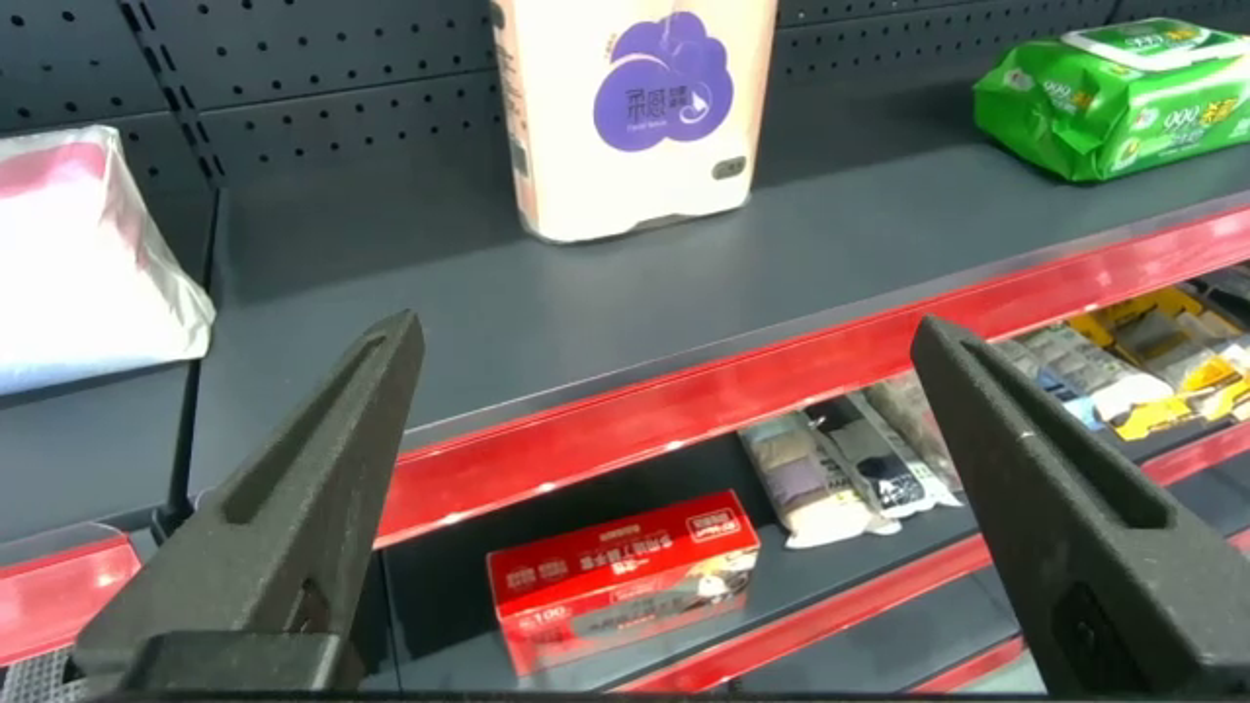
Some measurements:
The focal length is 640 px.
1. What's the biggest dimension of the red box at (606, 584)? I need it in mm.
It measures roughly 242 millimeters.
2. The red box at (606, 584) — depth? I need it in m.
0.567 meters from the camera.
